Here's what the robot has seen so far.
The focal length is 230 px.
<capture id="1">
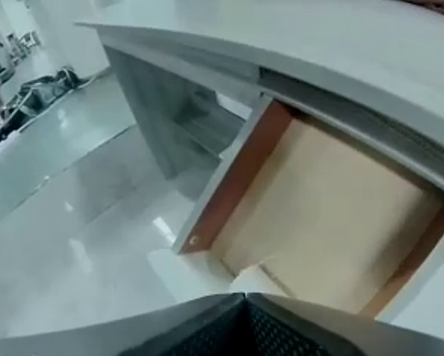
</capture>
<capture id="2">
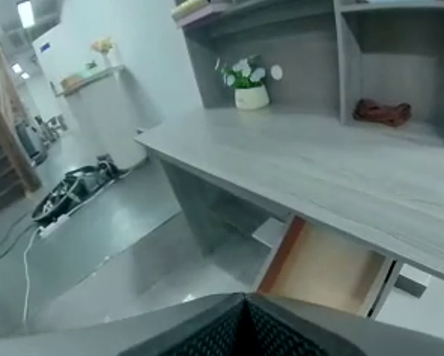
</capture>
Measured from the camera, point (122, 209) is 65.3 inches away.
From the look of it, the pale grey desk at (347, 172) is 19.9 inches from the camera.
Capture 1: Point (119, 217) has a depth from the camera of 42.1 inches.
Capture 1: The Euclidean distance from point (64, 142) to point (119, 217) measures 22.5 inches.
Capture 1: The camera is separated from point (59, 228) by 40.6 inches.
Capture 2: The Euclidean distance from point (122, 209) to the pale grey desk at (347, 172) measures 62.1 inches.
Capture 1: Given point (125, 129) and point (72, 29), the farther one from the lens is point (72, 29).
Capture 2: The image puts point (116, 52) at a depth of 89.3 inches.
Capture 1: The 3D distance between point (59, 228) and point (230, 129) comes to 38.3 inches.
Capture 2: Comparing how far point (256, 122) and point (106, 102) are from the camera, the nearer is point (256, 122).
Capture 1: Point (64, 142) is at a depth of 46.7 inches.
